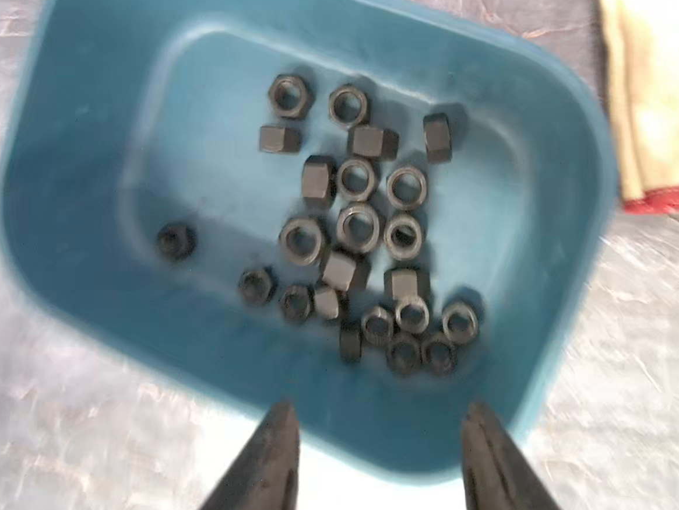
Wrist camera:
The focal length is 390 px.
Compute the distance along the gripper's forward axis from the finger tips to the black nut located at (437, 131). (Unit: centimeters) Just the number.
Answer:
12.0
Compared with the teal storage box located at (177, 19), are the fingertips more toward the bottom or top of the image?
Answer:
bottom
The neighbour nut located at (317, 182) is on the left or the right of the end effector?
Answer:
left
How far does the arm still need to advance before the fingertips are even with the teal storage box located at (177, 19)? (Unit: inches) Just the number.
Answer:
6.6
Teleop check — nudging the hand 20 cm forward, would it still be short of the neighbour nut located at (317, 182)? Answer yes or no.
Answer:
no
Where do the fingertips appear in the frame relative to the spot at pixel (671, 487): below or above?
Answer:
above
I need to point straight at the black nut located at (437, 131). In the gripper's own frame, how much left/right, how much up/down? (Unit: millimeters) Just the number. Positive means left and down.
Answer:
[-29, -33]
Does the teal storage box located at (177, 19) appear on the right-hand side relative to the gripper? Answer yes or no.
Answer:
no
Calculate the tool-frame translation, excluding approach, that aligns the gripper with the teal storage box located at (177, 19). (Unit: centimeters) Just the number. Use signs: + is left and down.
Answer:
[10.9, -7.6]
